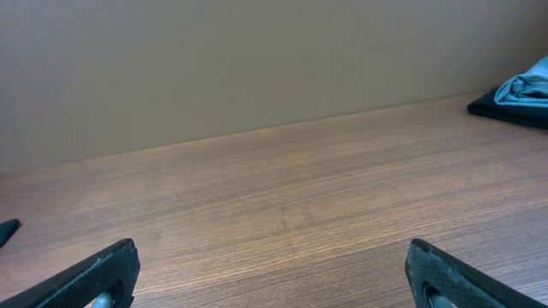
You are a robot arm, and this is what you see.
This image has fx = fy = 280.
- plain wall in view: Yes.
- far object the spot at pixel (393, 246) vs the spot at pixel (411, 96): spot at pixel (411, 96)
